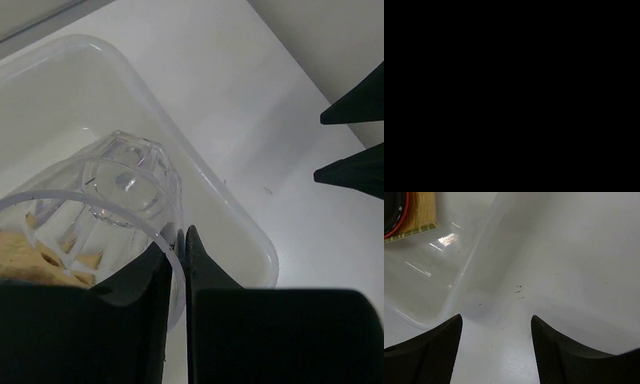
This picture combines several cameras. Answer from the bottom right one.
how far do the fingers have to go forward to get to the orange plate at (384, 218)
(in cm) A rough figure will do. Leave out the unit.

22

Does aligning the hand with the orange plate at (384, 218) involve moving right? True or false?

false

